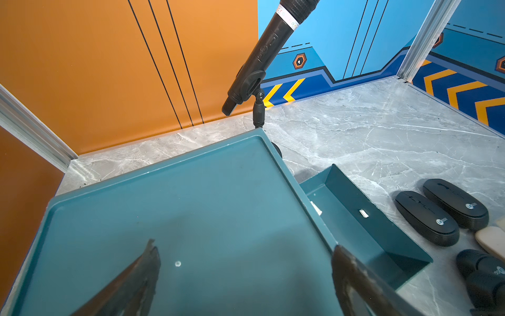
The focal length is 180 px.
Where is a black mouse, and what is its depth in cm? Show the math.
Pixel: (428, 218)
Endpoints: (417, 231), (436, 205)
Span in the image = √((436 − 417)² + (231 − 205)²) = 32 px
Real span ≈ 6.0 cm
Distance = focal length × real span ÷ span in the image = 180 × 6.0 ÷ 32 = 33.8 cm
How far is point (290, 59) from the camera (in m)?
0.543
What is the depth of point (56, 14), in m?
0.342
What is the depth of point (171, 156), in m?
0.485
